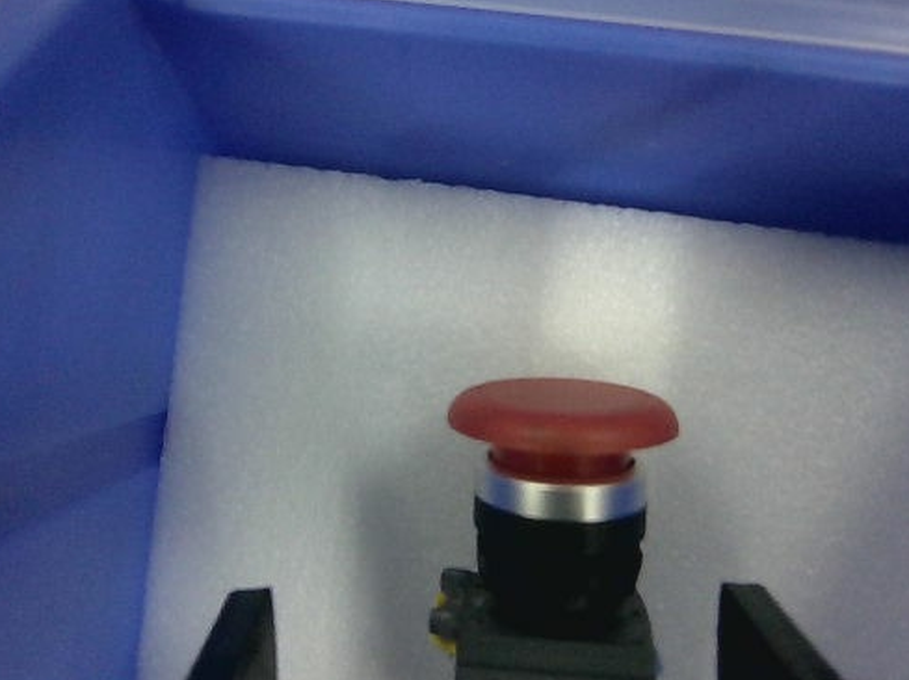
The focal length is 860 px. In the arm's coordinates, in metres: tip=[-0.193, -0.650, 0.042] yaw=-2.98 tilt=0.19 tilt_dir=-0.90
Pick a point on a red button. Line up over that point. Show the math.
Red button: at (551, 430)
Where the gripper would land: (492, 619)
Gap right in the picture ≈ 0.011 m
Gap up in the picture ≈ 0.036 m
Picture right, in the arm's axes = (cos(yaw), sin(yaw)) = (cos(-2.98), sin(-2.98)) = (-0.987, -0.161)
Picture up, in the arm's axes = (-sin(yaw), cos(yaw)) = (0.161, -0.987)
Move = gap right × picture right + gap up × picture up = 0.011 × (-0.987, -0.161) + 0.036 × (0.161, -0.987) = (-0.005, -0.037) m
Target = tip + move = (-0.193, -0.650) + (-0.005, -0.037) = (-0.198, -0.687) m
Length of the move = √((-0.005)² + (-0.037)²) = 0.037 m
Lined up already (within 0.02 m)? 0.037 ≥ 0.02, so no
